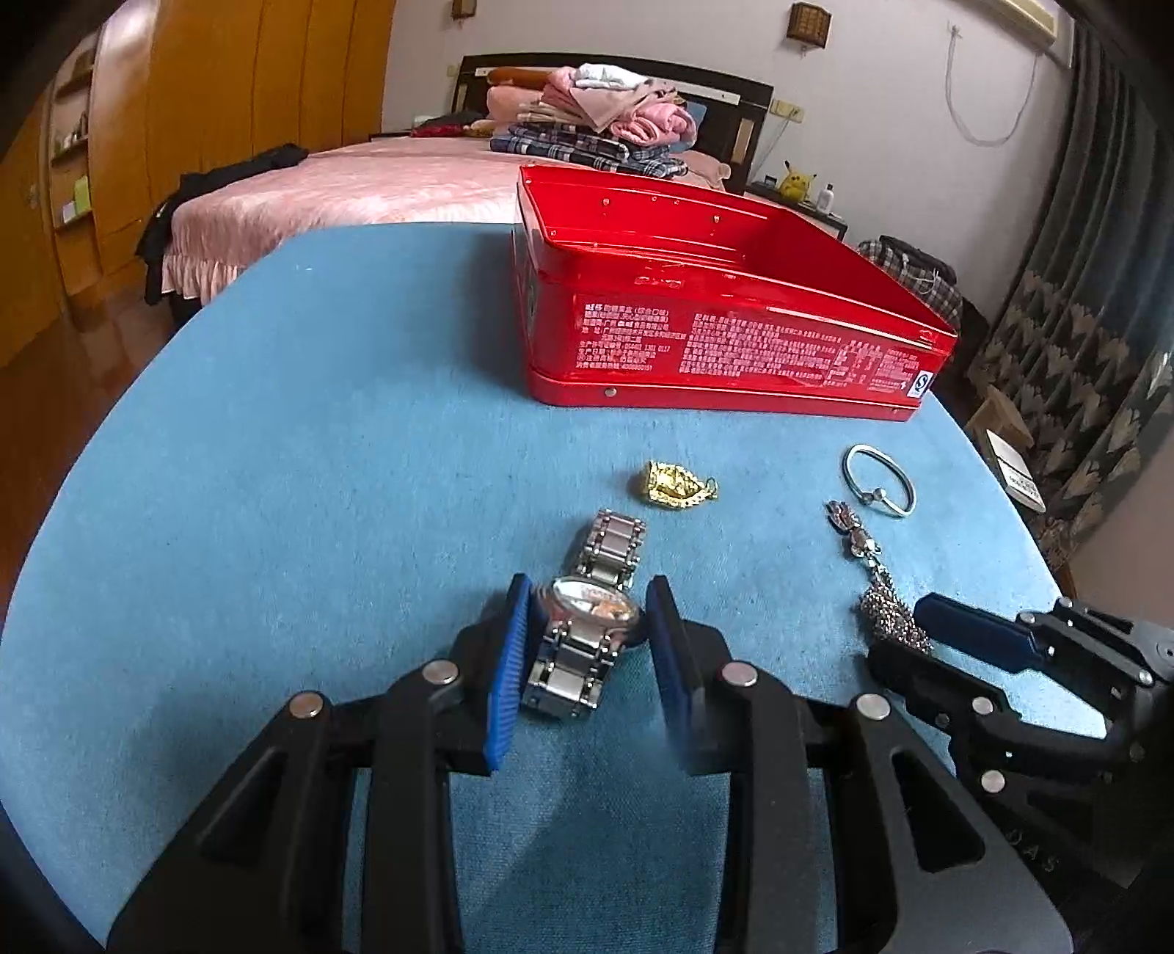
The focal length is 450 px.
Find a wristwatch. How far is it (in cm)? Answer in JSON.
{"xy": [593, 614], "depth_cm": 10.9}
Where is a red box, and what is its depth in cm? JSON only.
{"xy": [658, 293], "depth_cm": 15.5}
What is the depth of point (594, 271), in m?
0.14
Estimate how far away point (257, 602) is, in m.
0.10
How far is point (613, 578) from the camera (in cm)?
12.8
